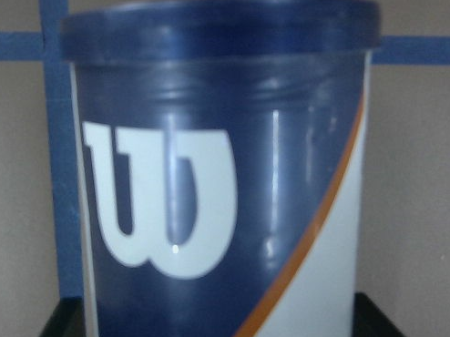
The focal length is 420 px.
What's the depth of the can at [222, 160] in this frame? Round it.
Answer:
8 cm
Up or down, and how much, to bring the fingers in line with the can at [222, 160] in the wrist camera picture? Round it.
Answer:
6 cm up
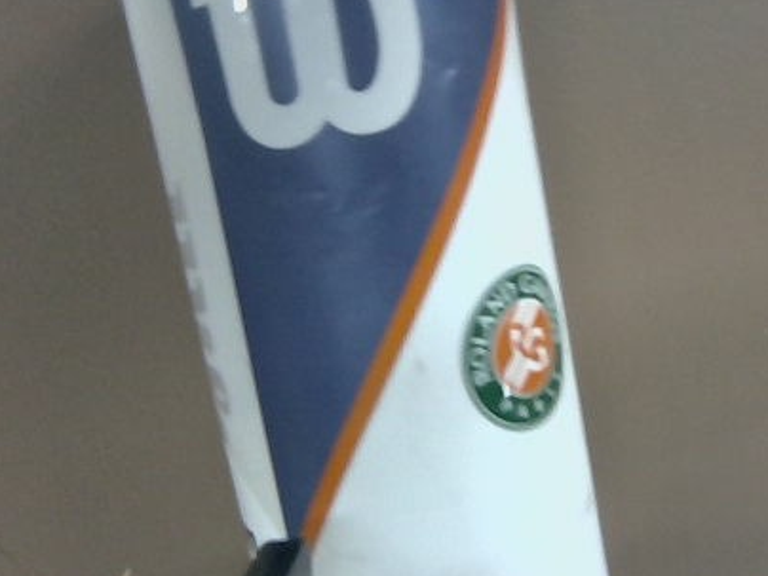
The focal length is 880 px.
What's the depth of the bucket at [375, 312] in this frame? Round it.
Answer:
15 cm
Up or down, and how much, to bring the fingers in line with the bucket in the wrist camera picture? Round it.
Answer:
4 cm up
